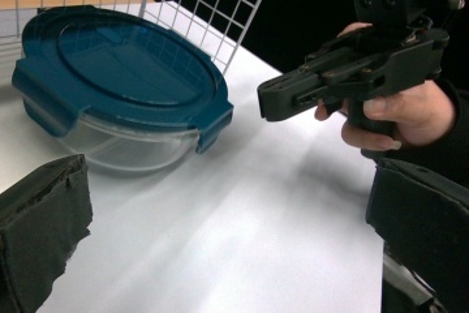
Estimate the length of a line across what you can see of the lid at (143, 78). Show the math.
Physical span ≈ 14.4 cm
Endpoints: (17, 65), (226, 87)
Span in the image = sqrt((226 - 17)^2 + (87 - 65)^2) = 210 px
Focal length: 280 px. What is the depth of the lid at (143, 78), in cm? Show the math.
Distance = focal length * physical span / span in the image = 280 * 14.4 / 210 = 19.2 cm
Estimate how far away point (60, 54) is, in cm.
18.5
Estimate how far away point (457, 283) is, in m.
0.062
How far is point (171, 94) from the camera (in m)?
0.201
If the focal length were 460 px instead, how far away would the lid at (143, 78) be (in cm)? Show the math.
Distance = focal length * physical span / span in the image = 460 * 14.4 / 210 = 31.5 cm
